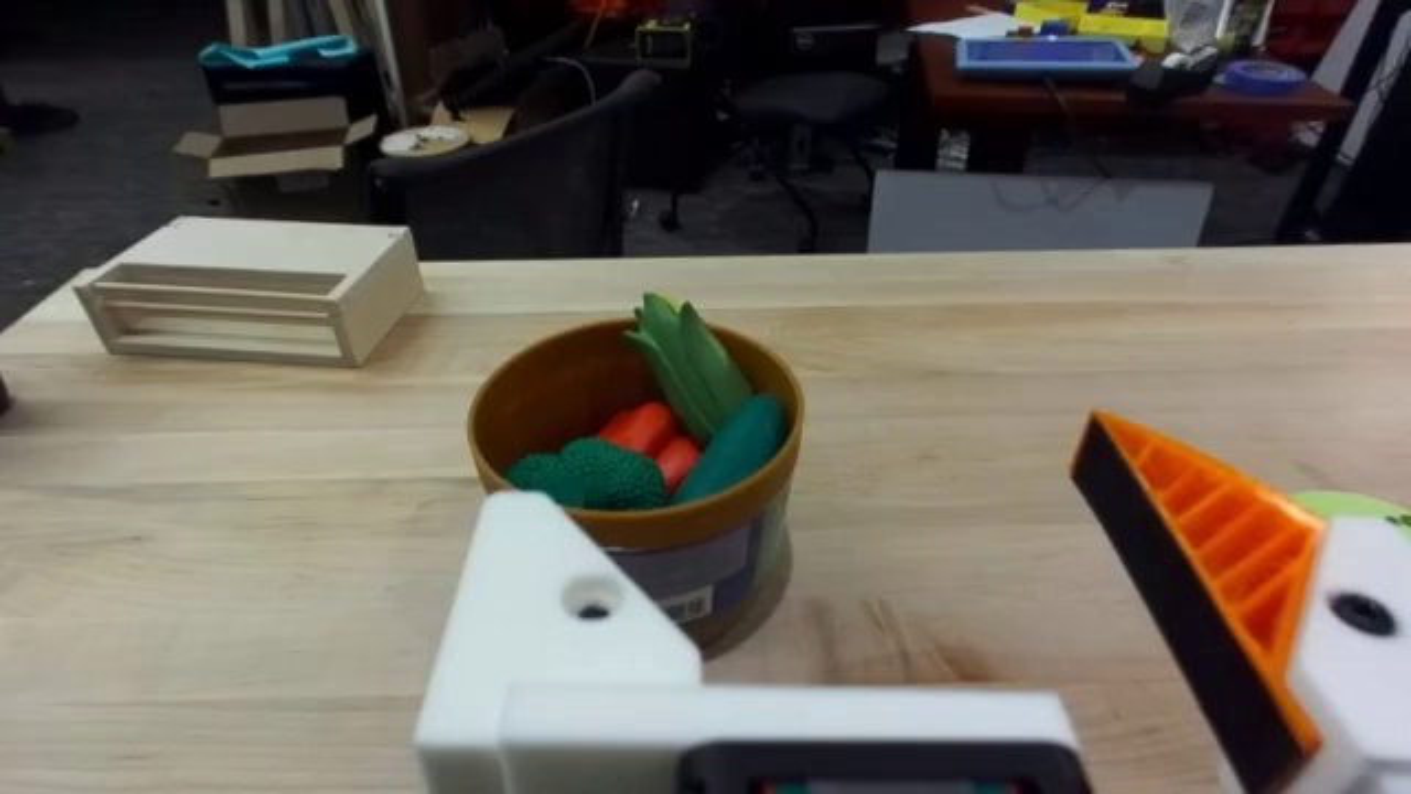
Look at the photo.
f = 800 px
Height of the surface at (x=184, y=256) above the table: 4.9 cm
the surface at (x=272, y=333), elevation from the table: 1.8 cm
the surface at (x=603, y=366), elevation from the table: 7.7 cm
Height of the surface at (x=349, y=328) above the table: 2.8 cm
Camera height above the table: 29.6 cm
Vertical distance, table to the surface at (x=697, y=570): 6.3 cm
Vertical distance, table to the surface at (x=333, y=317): 3.8 cm
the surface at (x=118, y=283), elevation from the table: 4.5 cm
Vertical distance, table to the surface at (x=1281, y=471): 0.0 cm
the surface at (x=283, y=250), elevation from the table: 4.8 cm
